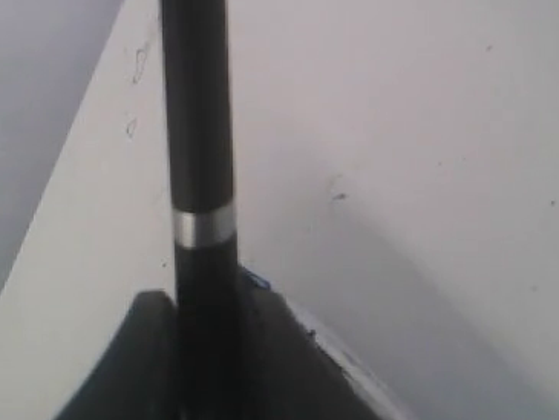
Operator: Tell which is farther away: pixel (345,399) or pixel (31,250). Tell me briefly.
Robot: Of pixel (345,399) and pixel (31,250), the more distant from the viewpoint is pixel (31,250).
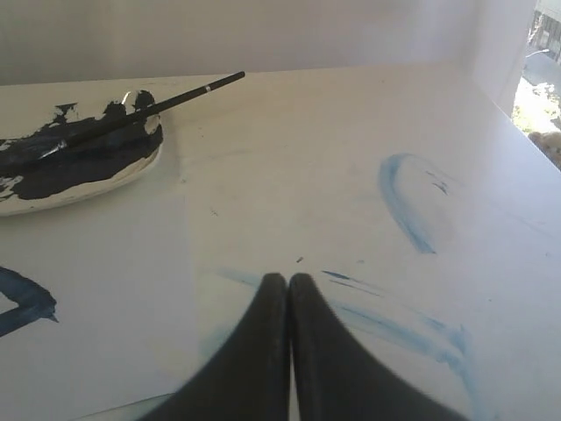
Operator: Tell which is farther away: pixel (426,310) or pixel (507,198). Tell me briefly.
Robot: Of pixel (426,310) and pixel (507,198), the more distant from the viewpoint is pixel (507,198).
